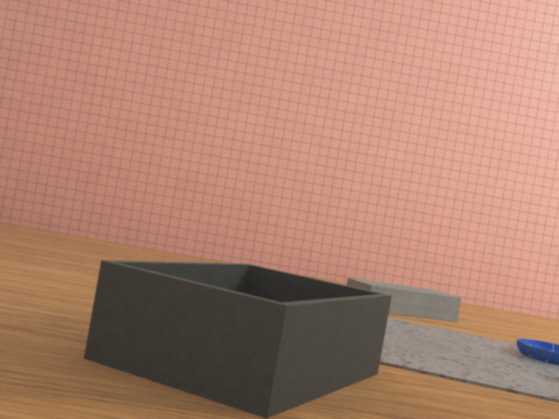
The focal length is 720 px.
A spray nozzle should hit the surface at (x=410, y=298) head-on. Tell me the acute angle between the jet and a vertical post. 90°.
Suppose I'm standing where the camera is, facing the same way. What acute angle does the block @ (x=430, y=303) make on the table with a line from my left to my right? 25°.
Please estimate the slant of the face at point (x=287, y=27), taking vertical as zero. 0°.
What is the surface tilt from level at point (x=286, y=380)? 90°.
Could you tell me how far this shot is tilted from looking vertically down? 90°.
